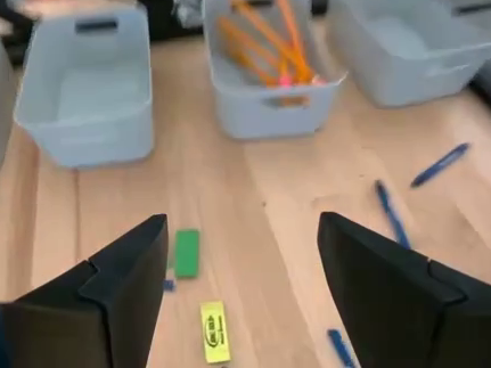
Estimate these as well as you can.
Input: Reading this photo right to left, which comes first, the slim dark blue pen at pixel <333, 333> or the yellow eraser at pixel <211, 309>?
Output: The slim dark blue pen.
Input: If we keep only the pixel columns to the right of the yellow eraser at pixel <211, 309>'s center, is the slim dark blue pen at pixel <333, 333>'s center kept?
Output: Yes.
